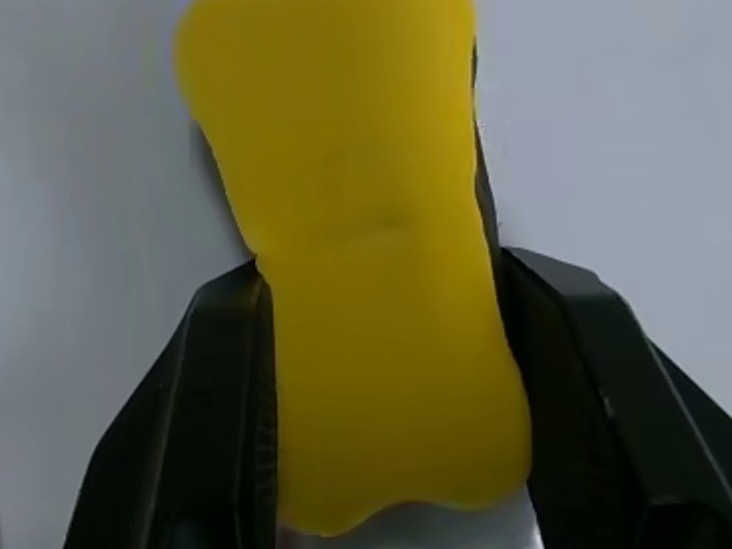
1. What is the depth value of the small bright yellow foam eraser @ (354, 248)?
3.5 inches
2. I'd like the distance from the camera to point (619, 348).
2.9 inches
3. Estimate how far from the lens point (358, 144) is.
3.5 inches
